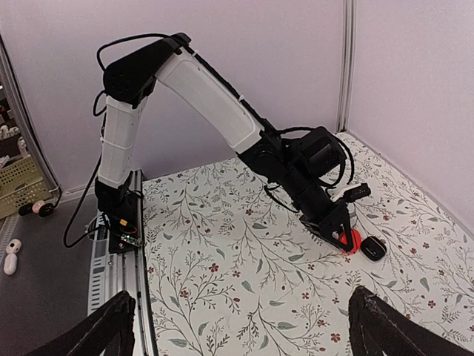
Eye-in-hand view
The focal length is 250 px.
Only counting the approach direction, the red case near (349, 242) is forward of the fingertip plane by twenty-eight centimetres.
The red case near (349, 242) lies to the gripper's right.
